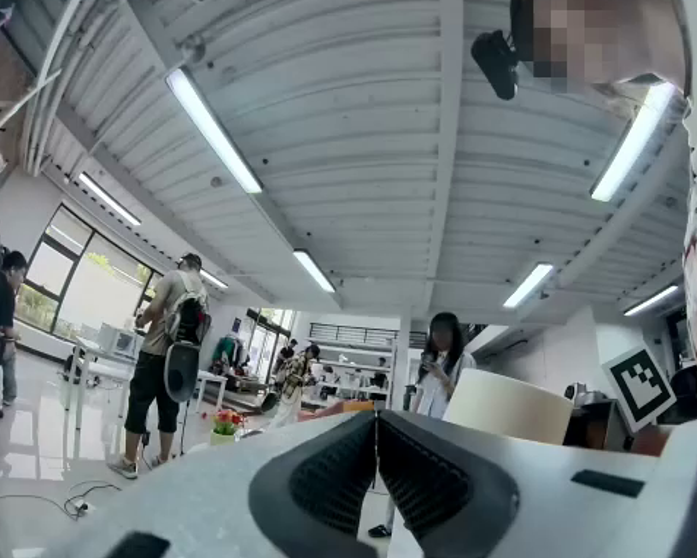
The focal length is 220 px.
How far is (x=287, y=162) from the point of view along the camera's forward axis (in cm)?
212.1

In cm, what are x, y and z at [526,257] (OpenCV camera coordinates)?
(246.8, -35.6, 251.4)

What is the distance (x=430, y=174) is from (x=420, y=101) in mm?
692

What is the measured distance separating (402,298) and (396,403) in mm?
2197

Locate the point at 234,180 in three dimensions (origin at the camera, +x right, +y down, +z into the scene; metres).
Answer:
(-1.348, -1.172, 2.412)

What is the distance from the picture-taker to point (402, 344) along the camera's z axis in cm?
442.1

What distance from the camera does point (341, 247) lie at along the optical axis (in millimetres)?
3296

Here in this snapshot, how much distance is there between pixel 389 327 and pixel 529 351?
3.940 metres

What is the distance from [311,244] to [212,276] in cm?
248.4

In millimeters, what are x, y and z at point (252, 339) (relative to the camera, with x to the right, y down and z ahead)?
(-3023, 1826, 6470)

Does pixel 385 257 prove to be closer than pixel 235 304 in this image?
Yes

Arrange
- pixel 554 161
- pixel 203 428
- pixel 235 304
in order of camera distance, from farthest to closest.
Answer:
pixel 235 304, pixel 203 428, pixel 554 161

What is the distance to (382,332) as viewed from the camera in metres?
5.263

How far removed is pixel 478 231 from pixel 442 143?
1.288 metres

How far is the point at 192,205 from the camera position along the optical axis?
9.480 feet

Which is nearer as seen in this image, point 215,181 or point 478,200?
point 478,200

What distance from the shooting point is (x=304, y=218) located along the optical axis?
9.330 feet

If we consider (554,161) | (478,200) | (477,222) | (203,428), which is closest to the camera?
(554,161)

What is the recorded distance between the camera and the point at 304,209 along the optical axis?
2.696m

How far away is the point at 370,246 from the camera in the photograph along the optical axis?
3119 mm

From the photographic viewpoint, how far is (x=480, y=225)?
229.5 centimetres

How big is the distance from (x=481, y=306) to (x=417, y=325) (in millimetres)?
1576
